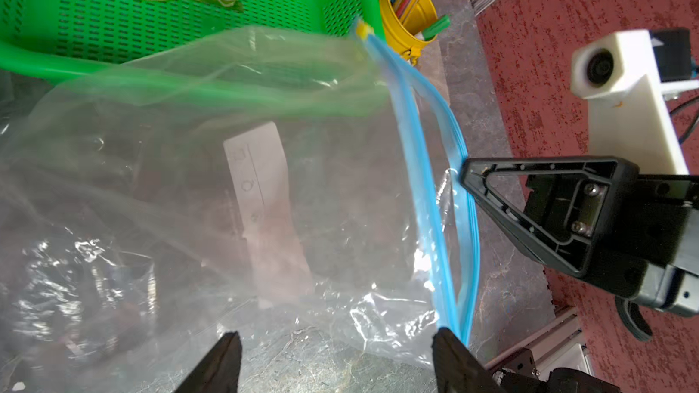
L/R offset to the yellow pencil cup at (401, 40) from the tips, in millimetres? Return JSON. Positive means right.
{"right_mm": 85}
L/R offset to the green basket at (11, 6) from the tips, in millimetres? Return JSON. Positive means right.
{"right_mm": -268}
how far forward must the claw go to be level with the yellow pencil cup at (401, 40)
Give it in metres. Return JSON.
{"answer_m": 0.353}
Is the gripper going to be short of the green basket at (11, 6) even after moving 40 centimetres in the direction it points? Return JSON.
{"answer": false}
